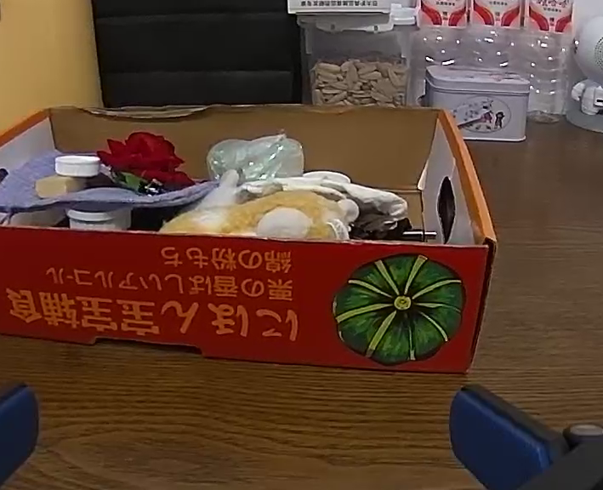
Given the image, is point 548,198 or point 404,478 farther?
point 548,198

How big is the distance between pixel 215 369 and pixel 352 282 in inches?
3.21

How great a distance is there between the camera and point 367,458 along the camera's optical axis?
0.250 meters

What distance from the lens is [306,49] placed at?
2.027 ft

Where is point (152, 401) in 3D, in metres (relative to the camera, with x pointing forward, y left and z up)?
(0.279, 0.068, -0.072)

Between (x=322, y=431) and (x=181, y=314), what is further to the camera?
(x=181, y=314)

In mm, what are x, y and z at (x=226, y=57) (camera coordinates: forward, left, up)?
(633, 76, 194)

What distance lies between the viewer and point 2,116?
52.8 cm

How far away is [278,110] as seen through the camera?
18.65 inches

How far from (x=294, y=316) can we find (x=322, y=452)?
0.065m

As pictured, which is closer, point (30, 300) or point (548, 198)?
point (30, 300)

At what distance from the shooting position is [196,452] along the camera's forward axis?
9.89 inches

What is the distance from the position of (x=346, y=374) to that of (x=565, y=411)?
0.106 meters

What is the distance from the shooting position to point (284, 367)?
30.3 centimetres

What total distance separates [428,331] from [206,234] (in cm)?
11.4

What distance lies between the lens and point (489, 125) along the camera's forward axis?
61.9cm

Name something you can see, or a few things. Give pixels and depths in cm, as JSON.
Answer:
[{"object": "pale green wrapper", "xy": [254, 154], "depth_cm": 42.1}, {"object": "seed jar", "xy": [361, 65], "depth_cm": 61.2}, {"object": "white-capped jar", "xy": [77, 167], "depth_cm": 37.0}, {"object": "orange cardboard box", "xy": [161, 299], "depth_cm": 29.2}, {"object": "yellow plush toy", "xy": [271, 213], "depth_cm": 28.9}]

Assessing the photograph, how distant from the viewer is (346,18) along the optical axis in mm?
577
